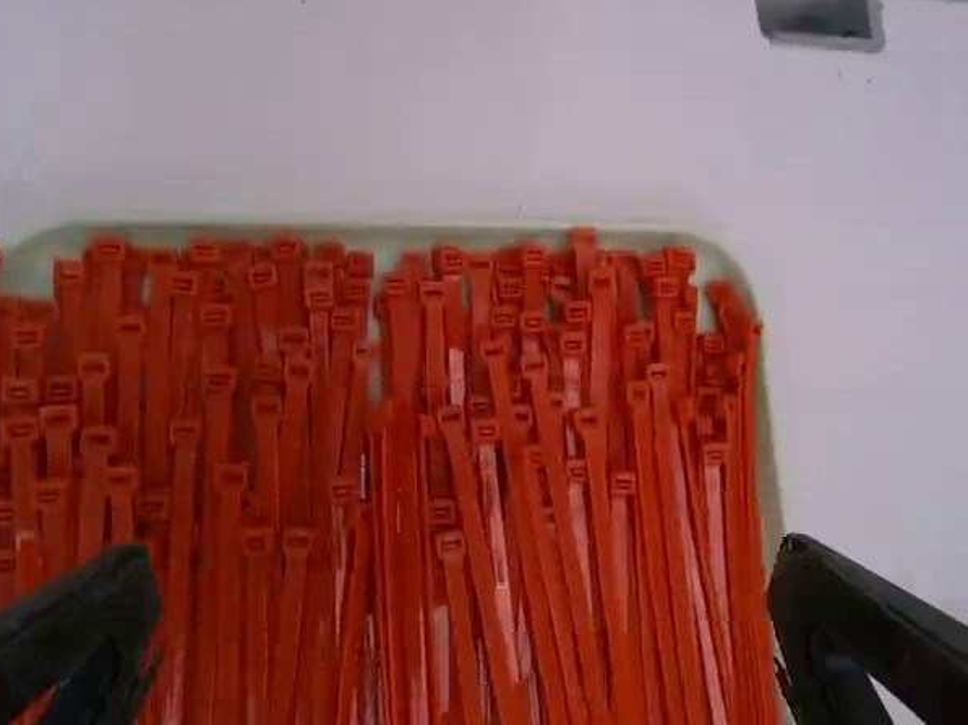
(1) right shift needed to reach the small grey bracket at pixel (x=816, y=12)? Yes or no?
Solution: Yes
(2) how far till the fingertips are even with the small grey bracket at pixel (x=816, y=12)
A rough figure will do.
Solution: 27 centimetres
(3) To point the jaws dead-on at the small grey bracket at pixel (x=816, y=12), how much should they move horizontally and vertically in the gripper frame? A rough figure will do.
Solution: 17 centimetres right and 8 centimetres up
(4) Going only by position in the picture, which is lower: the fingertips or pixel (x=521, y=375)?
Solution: The fingertips
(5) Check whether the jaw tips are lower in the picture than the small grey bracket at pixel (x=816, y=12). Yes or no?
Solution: Yes
